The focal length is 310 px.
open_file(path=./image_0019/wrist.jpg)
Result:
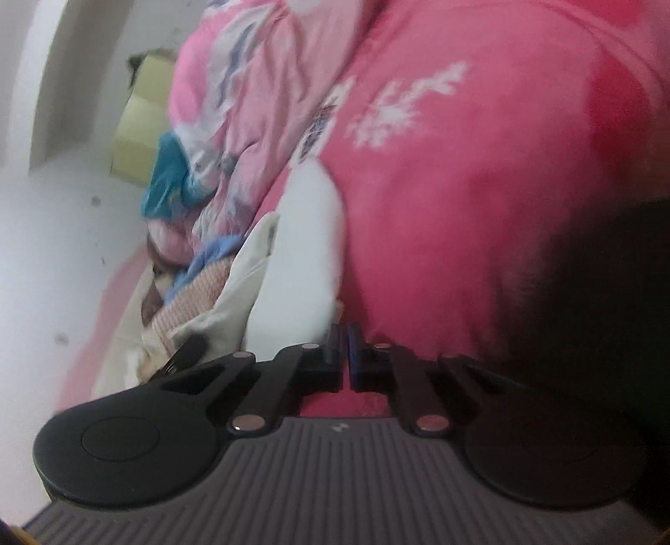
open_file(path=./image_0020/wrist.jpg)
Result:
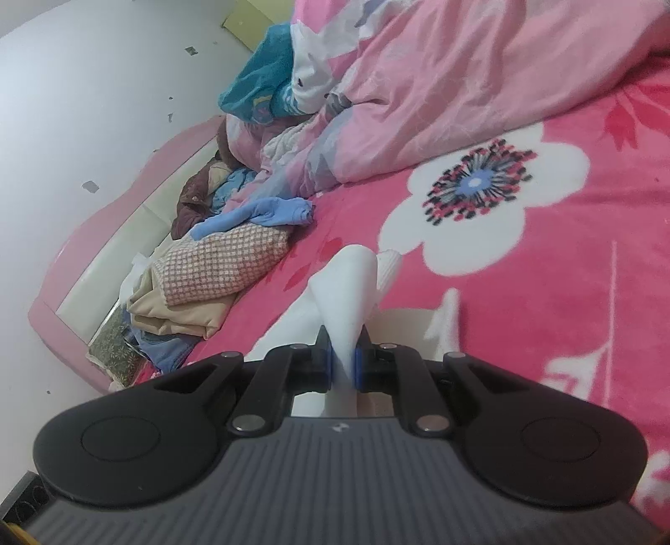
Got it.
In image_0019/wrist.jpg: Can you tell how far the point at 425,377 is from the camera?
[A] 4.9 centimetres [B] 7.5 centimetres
B
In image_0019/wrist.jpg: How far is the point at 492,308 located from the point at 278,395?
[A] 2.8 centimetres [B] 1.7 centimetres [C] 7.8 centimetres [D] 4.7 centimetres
C
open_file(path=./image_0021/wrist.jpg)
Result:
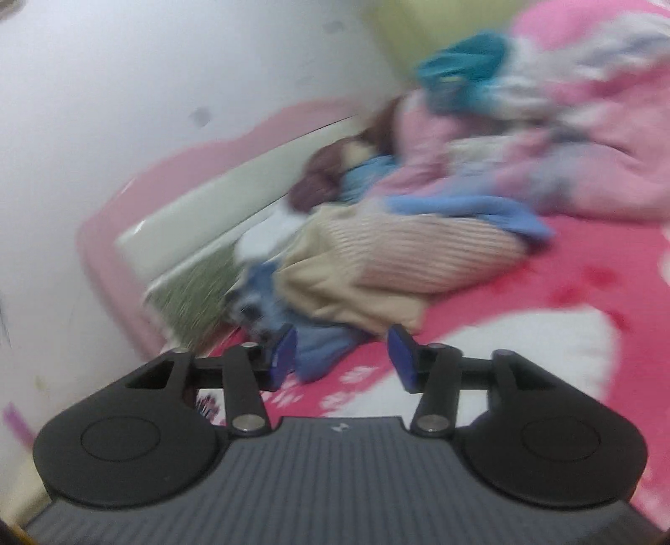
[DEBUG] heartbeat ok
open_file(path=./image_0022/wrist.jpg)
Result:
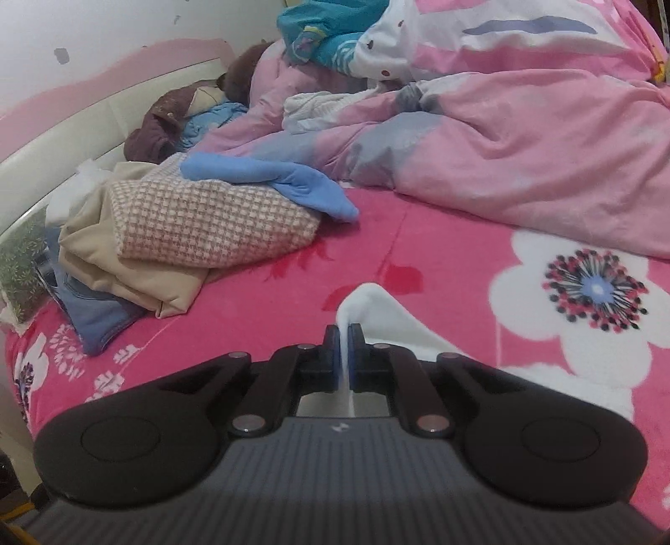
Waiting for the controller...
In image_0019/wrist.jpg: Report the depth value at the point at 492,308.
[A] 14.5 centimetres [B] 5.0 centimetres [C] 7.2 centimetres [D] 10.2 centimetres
D
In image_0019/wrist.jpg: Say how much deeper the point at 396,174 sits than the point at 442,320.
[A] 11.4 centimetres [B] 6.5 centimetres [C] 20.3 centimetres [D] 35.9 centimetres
B
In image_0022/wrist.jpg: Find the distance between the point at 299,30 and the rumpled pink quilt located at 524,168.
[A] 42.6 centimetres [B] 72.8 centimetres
B
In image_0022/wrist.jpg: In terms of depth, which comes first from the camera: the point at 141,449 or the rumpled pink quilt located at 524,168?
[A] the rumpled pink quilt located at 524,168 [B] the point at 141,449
B
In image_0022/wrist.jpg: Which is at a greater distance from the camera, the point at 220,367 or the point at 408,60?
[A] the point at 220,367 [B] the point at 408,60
B
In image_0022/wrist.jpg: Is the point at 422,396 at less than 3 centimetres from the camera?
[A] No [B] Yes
A
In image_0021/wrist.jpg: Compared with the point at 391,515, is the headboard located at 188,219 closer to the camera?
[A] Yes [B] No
B
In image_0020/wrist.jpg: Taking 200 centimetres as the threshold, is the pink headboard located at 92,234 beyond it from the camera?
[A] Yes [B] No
B
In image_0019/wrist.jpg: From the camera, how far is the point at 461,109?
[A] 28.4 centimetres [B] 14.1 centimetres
B
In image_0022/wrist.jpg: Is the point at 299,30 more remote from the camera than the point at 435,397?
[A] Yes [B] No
A
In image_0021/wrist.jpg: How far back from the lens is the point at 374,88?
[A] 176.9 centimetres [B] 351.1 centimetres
A
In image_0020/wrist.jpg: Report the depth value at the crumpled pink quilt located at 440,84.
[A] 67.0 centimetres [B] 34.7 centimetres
B
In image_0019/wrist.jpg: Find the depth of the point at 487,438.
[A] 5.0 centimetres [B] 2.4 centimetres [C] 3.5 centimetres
A
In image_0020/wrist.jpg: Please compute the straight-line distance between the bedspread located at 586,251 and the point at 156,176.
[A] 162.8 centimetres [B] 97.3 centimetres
A
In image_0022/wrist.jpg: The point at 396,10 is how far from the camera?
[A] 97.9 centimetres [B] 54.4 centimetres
B
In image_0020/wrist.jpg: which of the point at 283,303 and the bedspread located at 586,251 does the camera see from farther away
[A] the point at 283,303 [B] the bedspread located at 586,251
A
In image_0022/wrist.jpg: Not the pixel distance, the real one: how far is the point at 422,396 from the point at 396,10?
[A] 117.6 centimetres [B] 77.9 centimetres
B
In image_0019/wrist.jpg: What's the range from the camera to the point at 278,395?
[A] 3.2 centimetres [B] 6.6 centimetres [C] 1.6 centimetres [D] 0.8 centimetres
B
